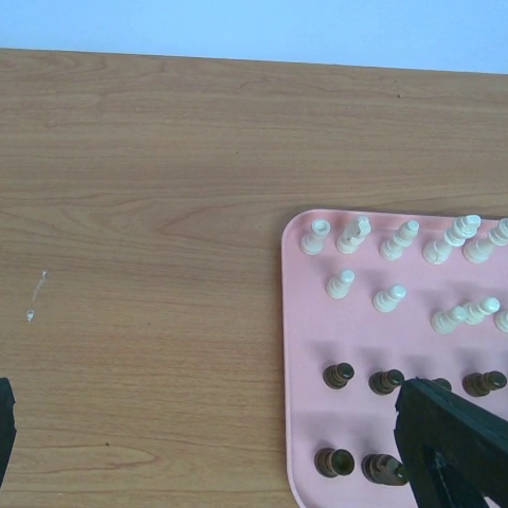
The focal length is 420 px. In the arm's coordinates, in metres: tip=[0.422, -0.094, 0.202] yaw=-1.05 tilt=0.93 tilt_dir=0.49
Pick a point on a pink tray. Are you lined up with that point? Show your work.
Pink tray: at (327, 330)
Where the gripper would land if lowered straight down: (194, 451)
Gap right in the image ≈ 0.095 m
Gap up in the image ≈ 0.078 m
Image right, in the arm's axes = (cos(yaw), sin(yaw)) = (cos(-1.05), sin(-1.05)) = (0.498, -0.867)
Image up, in the arm's axes = (-sin(yaw), cos(yaw)) = (0.867, 0.498)
Move = gap right * image right + gap up * image up = 0.095 * (0.498, -0.867) + 0.078 * (0.867, 0.498) = (0.115, -0.044) m
Target = tip + move = (0.422, -0.094) + (0.115, -0.044) = (0.537, -0.138) m
Distance to move = sqrt(0.115^2 + (-0.044)^2) = 0.123 m
Lined up (within 0.02 m)? 0.123 >= 0.02, so no
